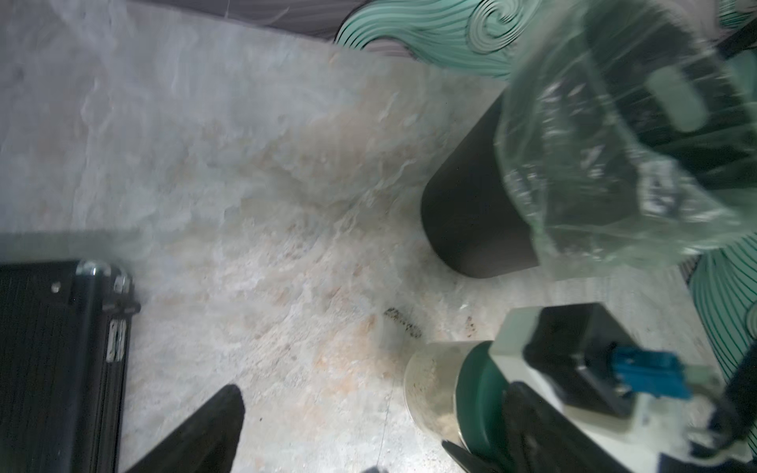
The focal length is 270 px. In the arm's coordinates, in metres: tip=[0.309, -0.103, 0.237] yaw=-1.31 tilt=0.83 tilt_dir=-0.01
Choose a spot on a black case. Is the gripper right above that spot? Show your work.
Black case: at (69, 306)
Where the gripper would land: (317, 354)
Gap right in the image ≈ -0.205 m
Gap up in the image ≈ 0.041 m
Image right, in the arm's axes = (cos(yaw), sin(yaw)) = (cos(-1.31), sin(-1.31)) = (0.258, -0.966)
Image up, in the arm's axes = (-sin(yaw), cos(yaw)) = (0.966, 0.258)
Move = gap right * image right + gap up * image up = -0.205 * (0.258, -0.966) + 0.041 * (0.966, 0.258) = (-0.013, 0.209) m
New position = tip + move = (0.309, -0.103) + (-0.013, 0.209) = (0.296, 0.106) m
Length of the move = sqrt((-0.013)^2 + 0.209^2) = 0.209 m
Lined up (within 0.02 m)? 0.209 >= 0.02, so no
